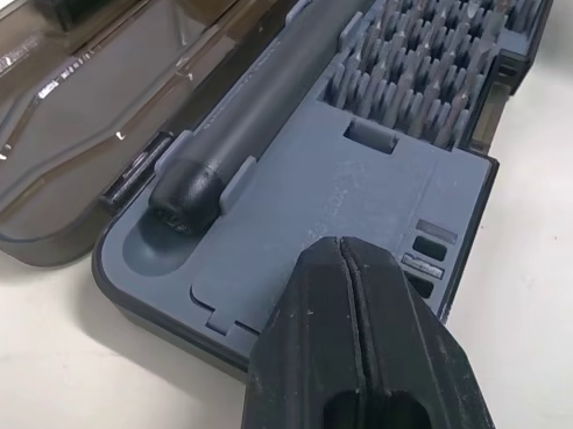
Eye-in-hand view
<question>From this vantage point, how far off is the dark driver handle located at (283, 88)? Tell me briefly. If it isn't there, say "n/a".</question>
<answer>About 12.7 centimetres.</answer>
<question>How distant is the surface at (220, 251) from the surface at (267, 356)? Tell me briefly.</question>
<answer>Somewhere around 4.5 centimetres.</answer>
<question>How far into the scene is the surface at (140, 381), counting from the camera? Tell me briefly.</question>
<answer>Depth: 11.1 centimetres.</answer>
